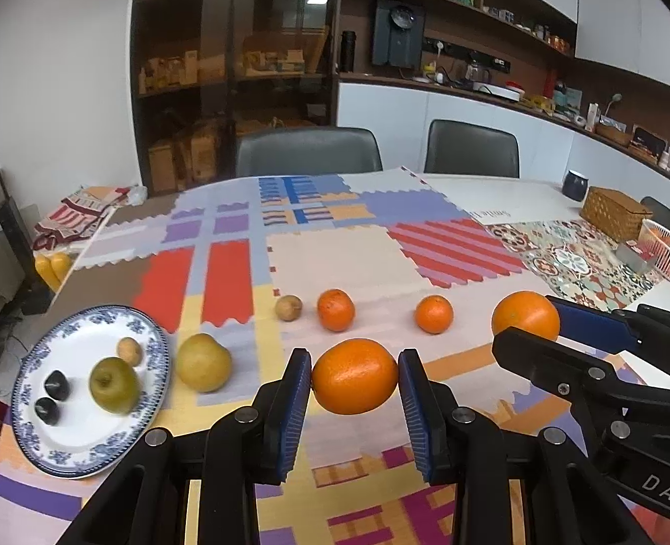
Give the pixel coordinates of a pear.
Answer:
(204,361)

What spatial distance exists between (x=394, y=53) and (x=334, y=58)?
1.448 feet

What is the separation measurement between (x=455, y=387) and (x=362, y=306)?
135mm

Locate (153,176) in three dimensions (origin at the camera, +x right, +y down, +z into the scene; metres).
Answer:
(-0.802, -0.423, 1.150)

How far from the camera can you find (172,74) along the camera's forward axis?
963mm

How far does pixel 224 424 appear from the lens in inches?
2.97

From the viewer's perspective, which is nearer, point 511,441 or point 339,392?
point 511,441

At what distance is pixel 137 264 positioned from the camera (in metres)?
0.39

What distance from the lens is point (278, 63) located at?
3.546ft

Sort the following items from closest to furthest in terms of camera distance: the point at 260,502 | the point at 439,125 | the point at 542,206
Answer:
the point at 260,502
the point at 542,206
the point at 439,125

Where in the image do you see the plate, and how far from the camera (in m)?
[149, 340], 0.269 m

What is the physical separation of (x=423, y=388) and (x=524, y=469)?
0.140 ft

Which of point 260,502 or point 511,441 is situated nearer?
point 511,441

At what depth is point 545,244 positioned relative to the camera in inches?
19.29

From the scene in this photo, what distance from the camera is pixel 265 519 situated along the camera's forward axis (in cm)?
15.8

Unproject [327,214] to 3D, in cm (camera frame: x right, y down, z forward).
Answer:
(-1.4, -10.0, 52.9)

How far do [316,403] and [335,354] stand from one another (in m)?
0.14

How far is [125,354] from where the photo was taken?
23.8 cm

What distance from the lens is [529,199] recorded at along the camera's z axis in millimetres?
692
